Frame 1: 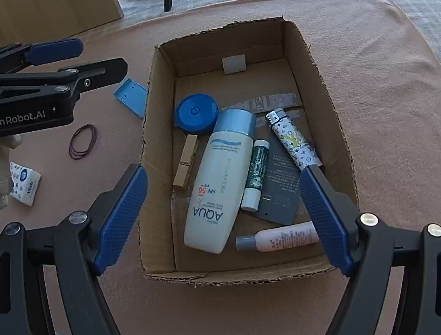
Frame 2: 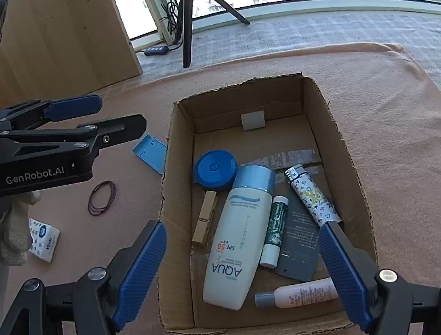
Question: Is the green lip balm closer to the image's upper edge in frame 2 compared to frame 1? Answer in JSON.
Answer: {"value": "no"}

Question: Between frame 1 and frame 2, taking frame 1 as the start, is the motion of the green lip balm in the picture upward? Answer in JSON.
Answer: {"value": "no"}

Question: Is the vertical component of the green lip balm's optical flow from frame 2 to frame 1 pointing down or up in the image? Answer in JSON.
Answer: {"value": "up"}

